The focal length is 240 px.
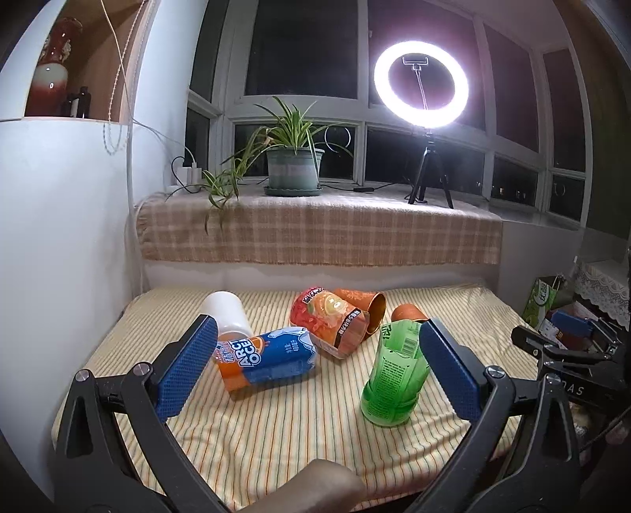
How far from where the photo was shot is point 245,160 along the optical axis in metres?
0.440

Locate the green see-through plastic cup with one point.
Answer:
(394, 379)

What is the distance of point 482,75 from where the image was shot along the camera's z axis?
1.007m

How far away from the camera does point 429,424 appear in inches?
8.21

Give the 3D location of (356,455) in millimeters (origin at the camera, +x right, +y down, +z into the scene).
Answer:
(41, 213, 181)

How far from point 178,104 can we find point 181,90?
0.053 meters

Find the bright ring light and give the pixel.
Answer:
(421,85)

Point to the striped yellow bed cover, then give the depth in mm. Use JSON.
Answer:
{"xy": [315, 434], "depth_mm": 210}

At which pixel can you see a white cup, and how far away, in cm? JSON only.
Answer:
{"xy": [226, 311], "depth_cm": 32.6}

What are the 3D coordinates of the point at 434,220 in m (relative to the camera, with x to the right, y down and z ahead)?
(0.268, -0.066, 0.504)

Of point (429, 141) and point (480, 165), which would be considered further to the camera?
point (480, 165)

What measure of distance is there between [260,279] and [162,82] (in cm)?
61.7

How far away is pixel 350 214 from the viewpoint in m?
0.489

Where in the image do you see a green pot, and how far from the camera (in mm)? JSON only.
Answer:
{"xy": [294, 166], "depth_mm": 543}

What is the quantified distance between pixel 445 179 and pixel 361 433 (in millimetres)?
589

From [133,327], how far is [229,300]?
21.8cm

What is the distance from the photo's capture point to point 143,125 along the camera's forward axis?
42.8cm

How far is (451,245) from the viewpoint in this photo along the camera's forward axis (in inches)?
20.69

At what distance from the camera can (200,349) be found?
3.38 inches

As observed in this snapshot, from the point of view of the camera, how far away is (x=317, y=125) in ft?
3.686

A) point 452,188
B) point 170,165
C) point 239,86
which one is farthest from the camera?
point 452,188

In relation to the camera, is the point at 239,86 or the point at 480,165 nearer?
the point at 239,86
